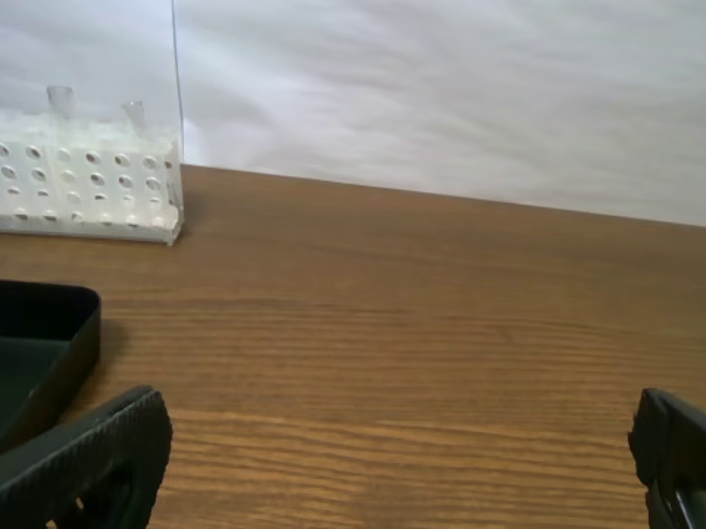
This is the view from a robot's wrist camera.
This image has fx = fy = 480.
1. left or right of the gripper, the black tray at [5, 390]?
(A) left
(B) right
A
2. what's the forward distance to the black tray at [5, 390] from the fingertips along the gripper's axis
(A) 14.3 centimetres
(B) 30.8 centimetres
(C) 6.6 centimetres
A
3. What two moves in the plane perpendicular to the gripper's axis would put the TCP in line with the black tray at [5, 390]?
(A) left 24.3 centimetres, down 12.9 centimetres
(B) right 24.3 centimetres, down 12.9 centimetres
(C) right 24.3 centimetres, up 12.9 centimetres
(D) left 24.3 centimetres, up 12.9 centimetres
A
